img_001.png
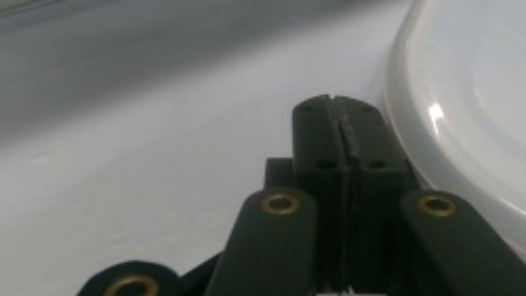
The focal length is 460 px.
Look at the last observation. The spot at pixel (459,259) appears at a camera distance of 6.3 centimeters.
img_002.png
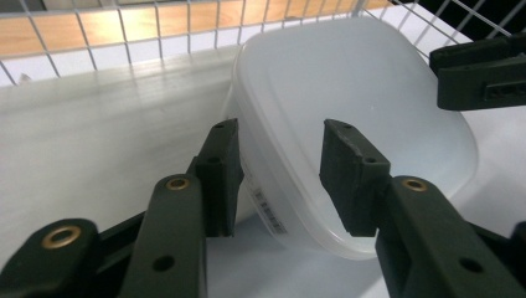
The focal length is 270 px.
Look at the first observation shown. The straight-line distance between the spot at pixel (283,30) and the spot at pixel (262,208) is 10.3 centimeters.
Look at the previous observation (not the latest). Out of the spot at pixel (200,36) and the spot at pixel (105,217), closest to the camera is the spot at pixel (105,217).
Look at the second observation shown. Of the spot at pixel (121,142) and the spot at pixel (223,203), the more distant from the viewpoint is the spot at pixel (121,142).
